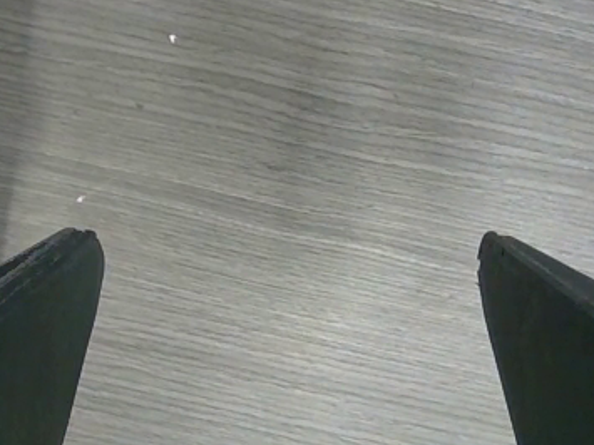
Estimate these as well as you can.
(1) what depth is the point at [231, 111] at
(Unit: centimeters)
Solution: Around 25.1 cm.
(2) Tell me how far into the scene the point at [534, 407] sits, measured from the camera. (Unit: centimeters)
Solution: It's about 12.0 cm away.
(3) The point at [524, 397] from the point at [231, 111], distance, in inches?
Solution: My estimate is 6.4 in.
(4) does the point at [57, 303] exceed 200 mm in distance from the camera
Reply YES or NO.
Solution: NO
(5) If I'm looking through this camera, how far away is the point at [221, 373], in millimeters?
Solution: Approximately 275 mm.
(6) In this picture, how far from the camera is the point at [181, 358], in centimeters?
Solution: Roughly 27.3 cm from the viewpoint.
